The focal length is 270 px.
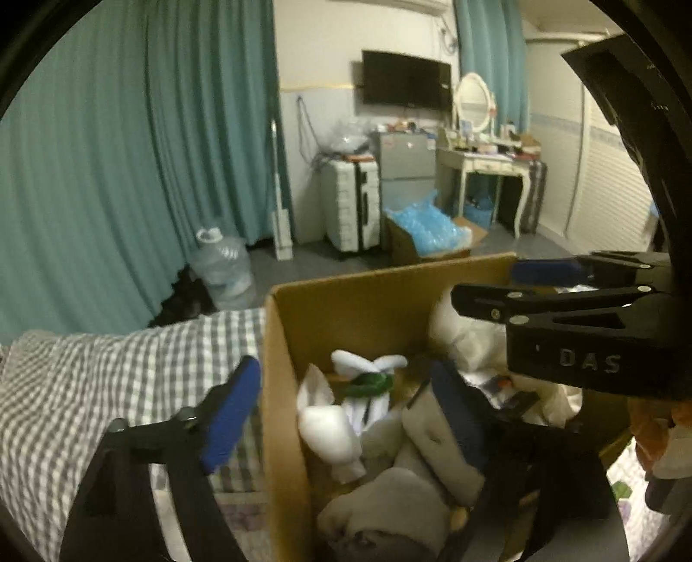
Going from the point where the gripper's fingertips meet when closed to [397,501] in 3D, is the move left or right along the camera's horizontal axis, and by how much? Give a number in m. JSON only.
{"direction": "right", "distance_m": 0.026}

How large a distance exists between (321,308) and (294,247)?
1832 millimetres

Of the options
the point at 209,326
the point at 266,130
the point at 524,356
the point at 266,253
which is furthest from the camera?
the point at 266,253

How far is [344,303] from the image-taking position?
0.20 m

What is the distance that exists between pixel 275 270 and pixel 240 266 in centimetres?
40.3

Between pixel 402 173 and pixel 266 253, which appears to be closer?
pixel 402 173

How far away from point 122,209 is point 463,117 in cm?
239.5

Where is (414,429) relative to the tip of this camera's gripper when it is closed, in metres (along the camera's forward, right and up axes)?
(0.007, 0.041, -0.045)

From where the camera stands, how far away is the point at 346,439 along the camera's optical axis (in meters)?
0.15

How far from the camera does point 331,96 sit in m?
1.45

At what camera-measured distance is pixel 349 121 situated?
5.158ft

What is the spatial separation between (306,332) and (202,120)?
1.90m

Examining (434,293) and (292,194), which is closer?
(434,293)

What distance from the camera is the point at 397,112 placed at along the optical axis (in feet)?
5.21

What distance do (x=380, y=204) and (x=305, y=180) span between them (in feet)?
1.92

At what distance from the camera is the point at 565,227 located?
5.741ft

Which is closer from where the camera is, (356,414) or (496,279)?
(356,414)

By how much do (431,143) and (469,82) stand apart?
0.84 m

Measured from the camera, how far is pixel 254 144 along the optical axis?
1574 millimetres

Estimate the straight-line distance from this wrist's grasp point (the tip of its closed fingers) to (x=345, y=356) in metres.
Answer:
0.07

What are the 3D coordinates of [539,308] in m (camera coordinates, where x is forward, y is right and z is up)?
(0.086, 0.078, -0.007)

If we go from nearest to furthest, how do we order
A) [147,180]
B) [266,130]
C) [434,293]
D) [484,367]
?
1. [484,367]
2. [434,293]
3. [147,180]
4. [266,130]

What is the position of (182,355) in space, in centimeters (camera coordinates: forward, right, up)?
(26.0, -18.5, -7.3)

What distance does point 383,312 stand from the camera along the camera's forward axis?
20.7cm

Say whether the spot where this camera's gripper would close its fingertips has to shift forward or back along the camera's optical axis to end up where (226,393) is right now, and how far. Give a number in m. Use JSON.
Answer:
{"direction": "back", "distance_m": 0.048}

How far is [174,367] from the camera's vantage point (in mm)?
248

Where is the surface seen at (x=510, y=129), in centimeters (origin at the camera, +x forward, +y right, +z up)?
(170.6, 149.0, 144.9)
